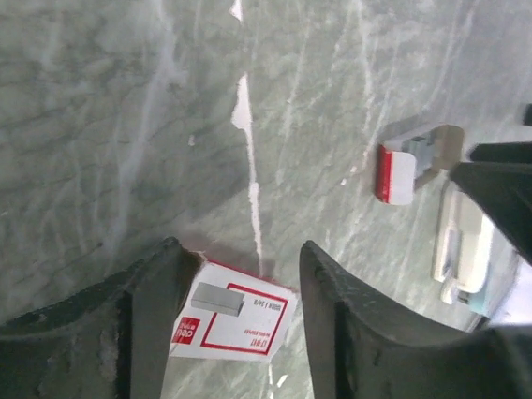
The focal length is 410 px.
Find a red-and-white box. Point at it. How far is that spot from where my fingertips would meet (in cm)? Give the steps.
Where the fingertips would meet: at (239, 245), depth ≈ 14.9 cm
Red-and-white box: at (238, 309), depth ≈ 16.6 cm
Forward = object depth - fingertip depth = 16.6 - 14.9 = 1.7 cm
Right of the fingertips ≈ -0.1 cm
Down from the fingertips ≈ 2.8 cm
Straight-line distance = √(forward² + right² + down²) = √(1.7² + (-0.1)² + 2.8²) = 3.3 cm
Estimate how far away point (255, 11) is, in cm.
15.1
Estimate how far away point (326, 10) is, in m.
0.180
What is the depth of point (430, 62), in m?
0.268
